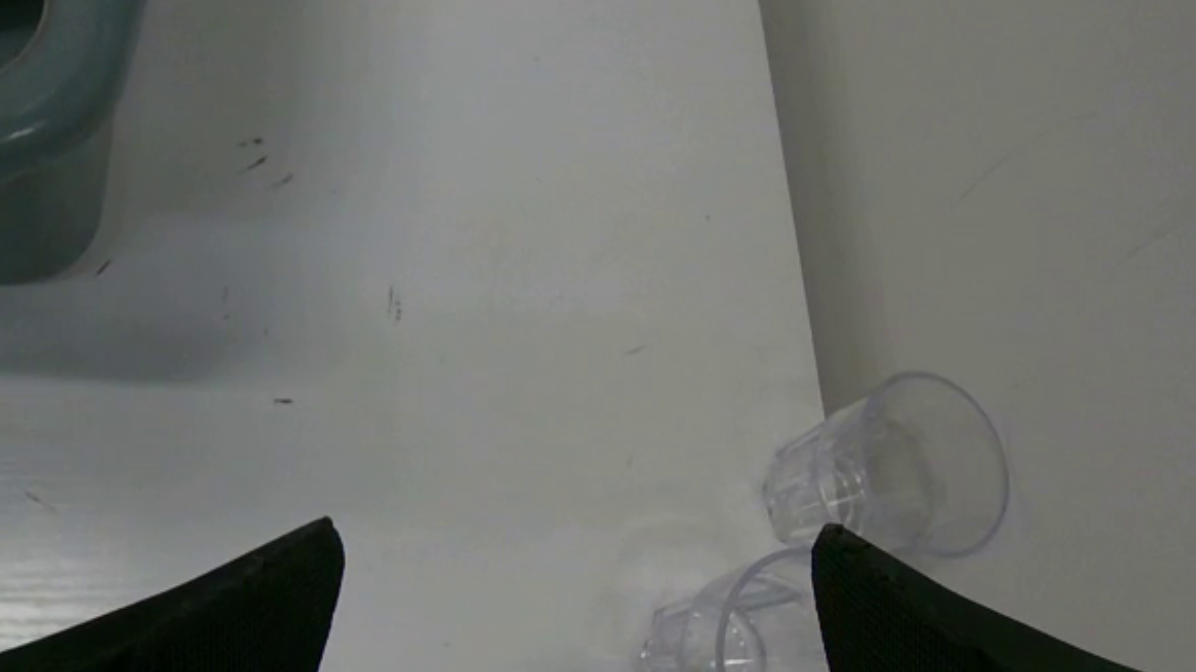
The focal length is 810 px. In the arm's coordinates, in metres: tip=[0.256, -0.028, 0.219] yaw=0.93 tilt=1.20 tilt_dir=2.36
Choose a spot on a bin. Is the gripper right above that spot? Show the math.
Bin: pixel (23, 146)
Going straight down, the gripper lands at: (422, 622)
Gap right in the picture ≈ -0.122 m
Gap up in the picture ≈ 0.099 m
Picture right, in the arm's axes = (cos(yaw), sin(yaw)) = (cos(0.93), sin(0.93)) = (0.598, 0.802)
Picture up, in the arm's axes = (-sin(yaw), cos(yaw)) = (-0.802, 0.598)
Move = gap right · picture right + gap up · picture up = -0.122 · (0.598, 0.802) + 0.099 · (-0.802, 0.598) = (-0.152, -0.039) m
Goal = tip + move = (0.256, -0.028) + (-0.152, -0.039) = (0.104, -0.067) m
Length of the move = √((-0.152)² + (-0.039)²) = 0.157 m
Lined up (within 0.02 m)? 0.157 ≥ 0.02, so no
